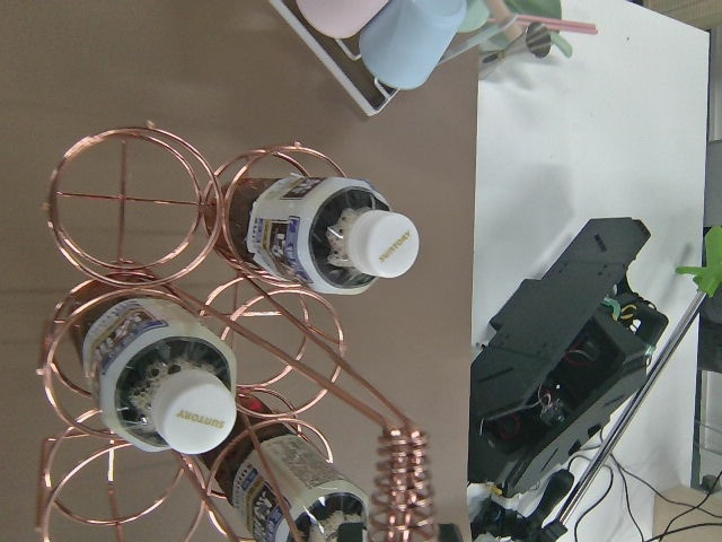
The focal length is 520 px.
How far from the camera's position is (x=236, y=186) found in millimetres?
433

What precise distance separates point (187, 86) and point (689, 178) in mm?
957

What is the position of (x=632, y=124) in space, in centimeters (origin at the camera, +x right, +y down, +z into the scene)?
(48.4, -26.7, 93.6)

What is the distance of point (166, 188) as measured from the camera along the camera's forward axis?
0.48 meters

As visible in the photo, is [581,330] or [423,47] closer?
[423,47]

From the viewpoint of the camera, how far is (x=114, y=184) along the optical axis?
46.0 cm

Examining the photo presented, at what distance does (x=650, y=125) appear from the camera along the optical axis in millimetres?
959

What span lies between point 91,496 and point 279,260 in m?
0.29

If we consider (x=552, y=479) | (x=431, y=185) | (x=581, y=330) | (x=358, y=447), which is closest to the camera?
(x=358, y=447)

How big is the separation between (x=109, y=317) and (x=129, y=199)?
0.519 ft

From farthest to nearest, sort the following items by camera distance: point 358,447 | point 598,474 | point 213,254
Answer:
point 598,474 → point 358,447 → point 213,254

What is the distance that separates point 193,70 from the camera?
48.8 centimetres

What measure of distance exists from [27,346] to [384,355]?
1.119 feet

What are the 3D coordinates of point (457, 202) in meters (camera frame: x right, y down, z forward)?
(0.115, -0.086, 0.632)

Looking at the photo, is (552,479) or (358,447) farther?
(552,479)

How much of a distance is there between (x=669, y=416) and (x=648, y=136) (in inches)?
21.05

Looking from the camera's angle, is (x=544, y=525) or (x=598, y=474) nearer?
(x=544, y=525)

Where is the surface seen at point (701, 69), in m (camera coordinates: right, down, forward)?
(0.670, -0.404, 1.030)

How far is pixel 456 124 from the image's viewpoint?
62.8cm

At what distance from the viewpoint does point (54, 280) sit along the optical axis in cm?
44.0

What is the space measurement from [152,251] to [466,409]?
406 millimetres

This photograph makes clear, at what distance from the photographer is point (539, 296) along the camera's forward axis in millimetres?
810

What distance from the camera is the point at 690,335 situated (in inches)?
40.90
